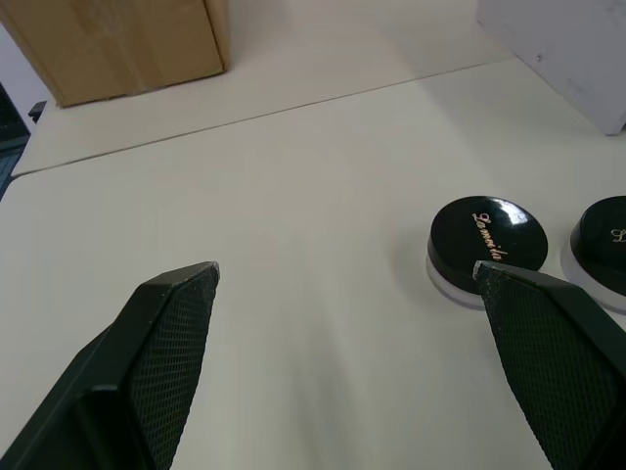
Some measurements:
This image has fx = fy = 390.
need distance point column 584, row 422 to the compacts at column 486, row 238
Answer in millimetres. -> 126 millimetres
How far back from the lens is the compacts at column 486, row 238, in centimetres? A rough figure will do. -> 18 centimetres
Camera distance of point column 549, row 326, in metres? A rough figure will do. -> 0.07 metres
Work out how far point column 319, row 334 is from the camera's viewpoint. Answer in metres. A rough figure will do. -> 0.19 metres
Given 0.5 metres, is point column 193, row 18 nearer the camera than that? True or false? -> True
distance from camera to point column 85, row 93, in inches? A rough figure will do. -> 13 inches
